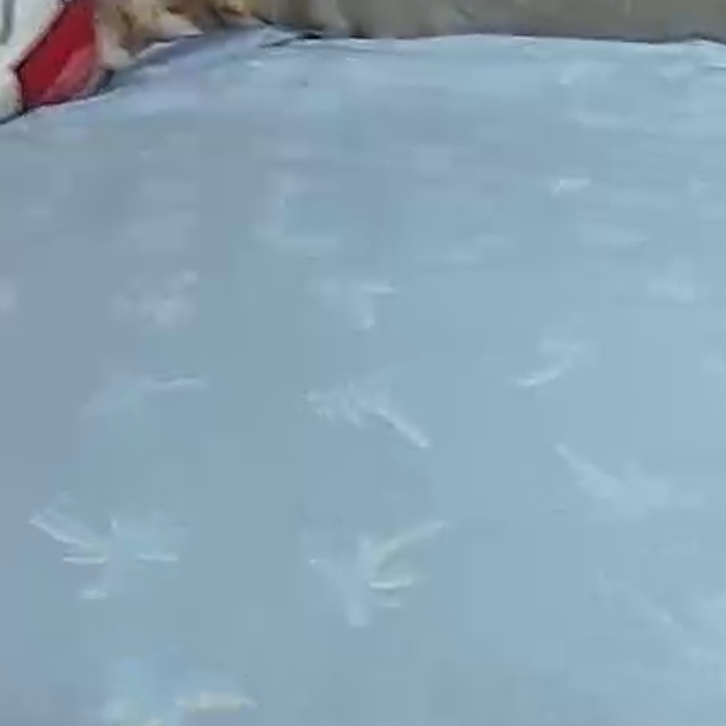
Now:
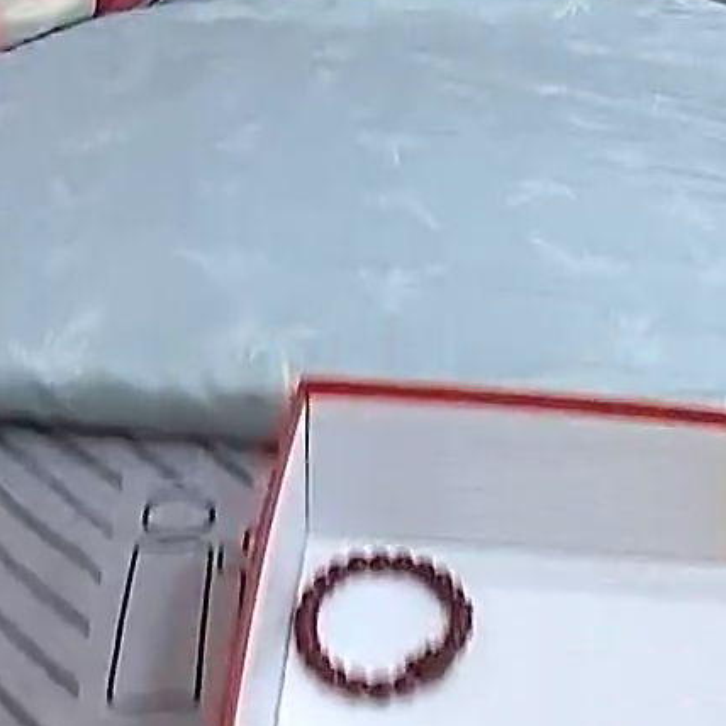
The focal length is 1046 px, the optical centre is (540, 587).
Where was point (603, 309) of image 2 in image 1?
[672, 587]
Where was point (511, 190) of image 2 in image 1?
[527, 363]
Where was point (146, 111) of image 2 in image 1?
[47, 258]
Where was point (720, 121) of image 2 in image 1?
out of view
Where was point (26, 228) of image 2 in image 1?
out of view
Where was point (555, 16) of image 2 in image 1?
[568, 83]
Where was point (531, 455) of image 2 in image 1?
out of view
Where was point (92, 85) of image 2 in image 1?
out of view
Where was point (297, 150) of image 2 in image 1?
[234, 313]
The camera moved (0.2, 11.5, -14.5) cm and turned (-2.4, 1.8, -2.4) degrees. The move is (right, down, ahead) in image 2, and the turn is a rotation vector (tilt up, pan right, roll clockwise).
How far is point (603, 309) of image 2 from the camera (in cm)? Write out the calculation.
Same point in image 1: (672, 587)
Lens distortion: too large to triangulate
Estimated depth ~ 46.4 cm
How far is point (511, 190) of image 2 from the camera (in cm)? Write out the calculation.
Same point in image 1: (527, 363)
Lens distortion: too large to triangulate
Estimated depth ~ 55.8 cm
